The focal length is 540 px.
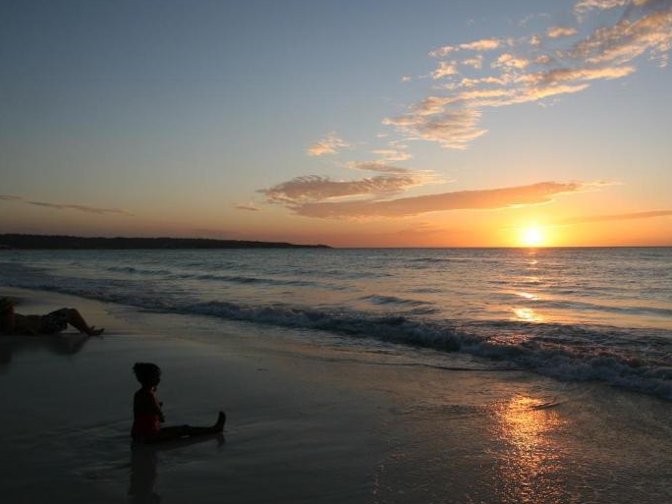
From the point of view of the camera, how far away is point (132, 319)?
17.5 metres

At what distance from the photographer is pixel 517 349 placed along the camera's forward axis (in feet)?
37.3

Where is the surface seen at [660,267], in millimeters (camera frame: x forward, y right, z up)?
(51796, 32318, -1613)

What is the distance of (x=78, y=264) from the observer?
66.8m

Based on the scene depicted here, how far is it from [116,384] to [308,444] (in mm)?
4250

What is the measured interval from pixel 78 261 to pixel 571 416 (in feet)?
264

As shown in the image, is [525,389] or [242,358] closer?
[525,389]

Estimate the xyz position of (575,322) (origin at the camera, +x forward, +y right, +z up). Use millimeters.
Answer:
(16245, 7432, -2211)

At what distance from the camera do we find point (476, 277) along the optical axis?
41.7m

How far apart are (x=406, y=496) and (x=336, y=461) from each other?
3.32 ft

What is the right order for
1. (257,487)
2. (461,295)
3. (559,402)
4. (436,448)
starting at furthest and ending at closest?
1. (461,295)
2. (559,402)
3. (436,448)
4. (257,487)

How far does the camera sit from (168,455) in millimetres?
5493

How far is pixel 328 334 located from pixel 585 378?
745cm

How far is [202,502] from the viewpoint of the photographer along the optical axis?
435 centimetres

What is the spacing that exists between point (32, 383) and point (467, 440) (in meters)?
6.73

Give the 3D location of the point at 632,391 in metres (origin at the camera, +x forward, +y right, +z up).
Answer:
(8.32, 4.76, -2.25)

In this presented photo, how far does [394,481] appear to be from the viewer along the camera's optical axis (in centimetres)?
477

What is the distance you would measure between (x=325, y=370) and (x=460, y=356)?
11.5 ft

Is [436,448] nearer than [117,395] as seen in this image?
Yes

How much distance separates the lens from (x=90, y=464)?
5208 millimetres

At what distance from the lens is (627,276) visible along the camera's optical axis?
4033 cm

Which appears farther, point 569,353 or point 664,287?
point 664,287

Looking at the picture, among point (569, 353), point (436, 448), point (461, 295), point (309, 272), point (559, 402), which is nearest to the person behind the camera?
point (436, 448)
